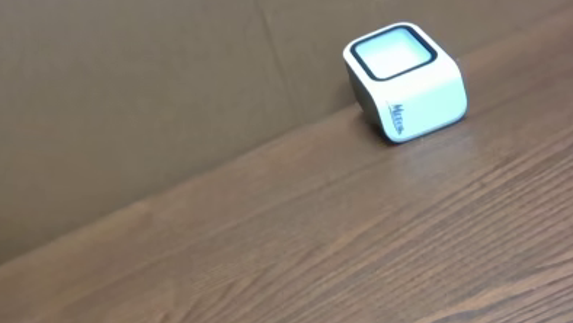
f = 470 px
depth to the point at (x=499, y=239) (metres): 0.346
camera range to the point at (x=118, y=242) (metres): 0.533
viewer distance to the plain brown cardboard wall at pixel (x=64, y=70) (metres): 0.555
